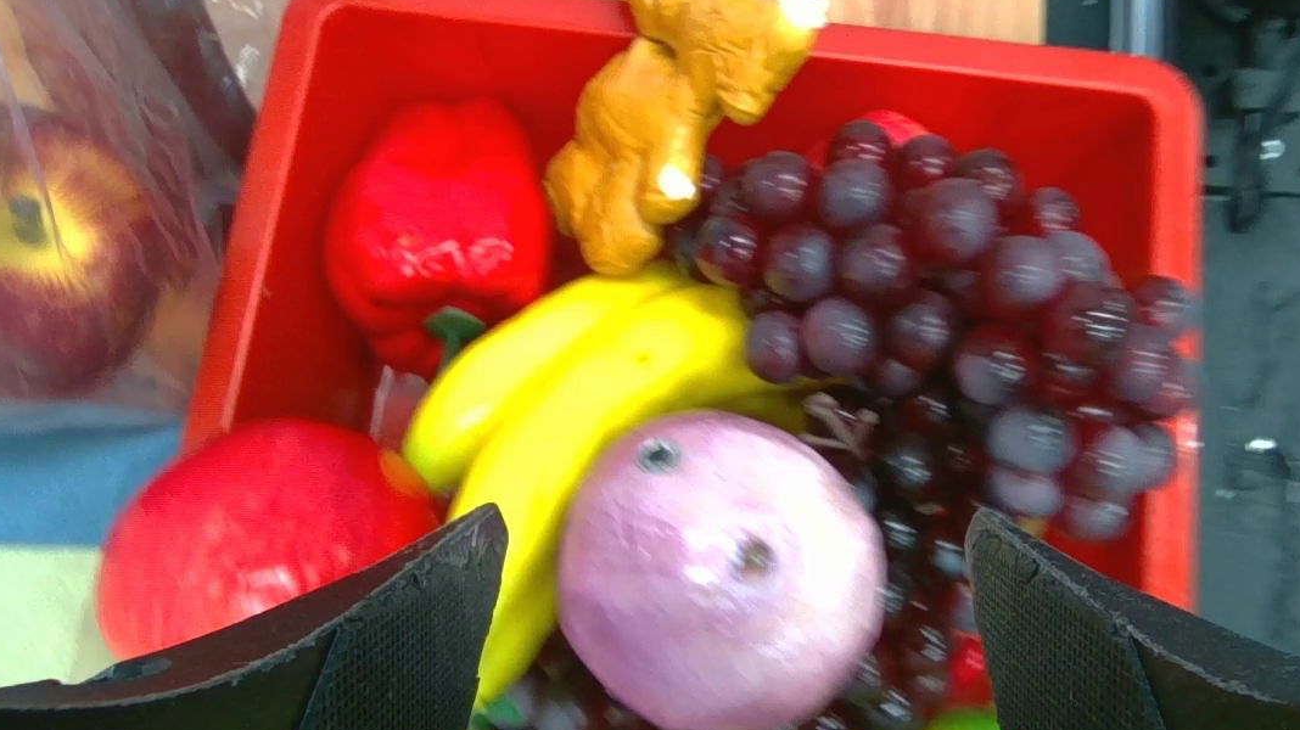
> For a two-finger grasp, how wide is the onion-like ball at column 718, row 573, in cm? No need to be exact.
Roughly 8 cm.
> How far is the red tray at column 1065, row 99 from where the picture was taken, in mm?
Roughly 254 mm.
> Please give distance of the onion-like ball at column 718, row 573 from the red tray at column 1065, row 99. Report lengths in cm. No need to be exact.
Roughly 19 cm.
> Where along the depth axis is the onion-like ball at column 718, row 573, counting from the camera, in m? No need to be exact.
Roughly 0.17 m.
